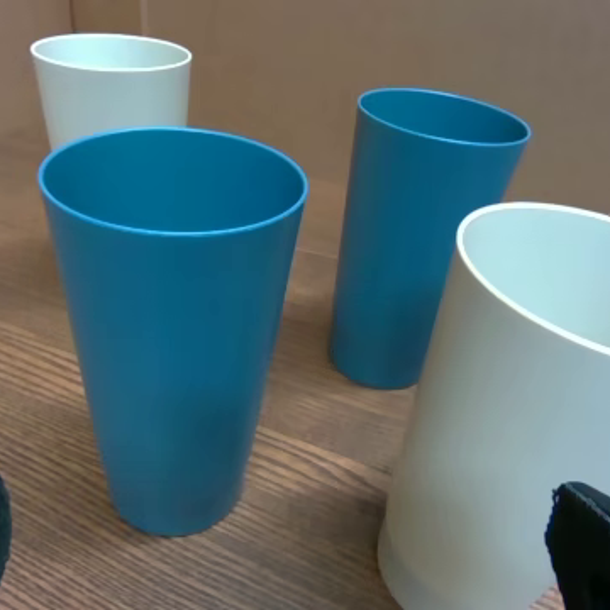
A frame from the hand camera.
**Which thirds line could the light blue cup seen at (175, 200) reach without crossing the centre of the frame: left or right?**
left

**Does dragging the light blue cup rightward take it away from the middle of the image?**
no

